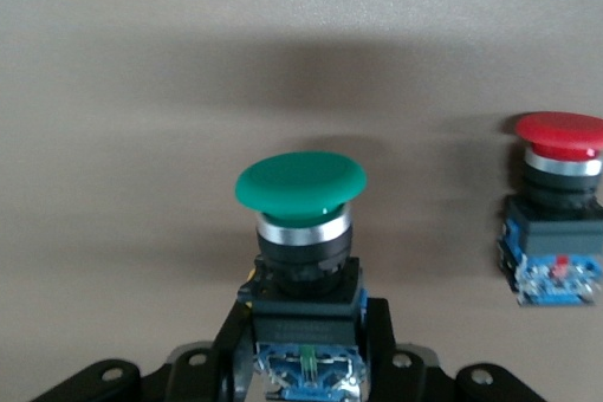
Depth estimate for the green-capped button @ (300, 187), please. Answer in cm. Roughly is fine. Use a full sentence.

The camera is separated from the green-capped button @ (300, 187) by 13 cm.

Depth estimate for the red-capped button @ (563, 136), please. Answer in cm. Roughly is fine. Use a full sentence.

The camera is separated from the red-capped button @ (563, 136) by 17 cm.

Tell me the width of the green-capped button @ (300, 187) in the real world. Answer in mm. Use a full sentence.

From the image, the width of the green-capped button @ (300, 187) is estimated at 37 mm.

